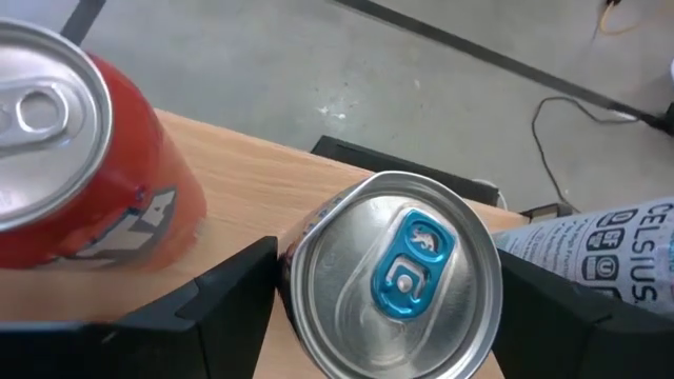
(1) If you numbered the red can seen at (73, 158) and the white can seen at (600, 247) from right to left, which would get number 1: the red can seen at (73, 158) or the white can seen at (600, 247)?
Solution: the white can
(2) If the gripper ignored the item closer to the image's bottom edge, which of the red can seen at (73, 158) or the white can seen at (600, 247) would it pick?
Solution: the red can
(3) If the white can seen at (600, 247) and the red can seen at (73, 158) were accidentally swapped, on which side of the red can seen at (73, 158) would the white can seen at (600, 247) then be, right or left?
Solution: left
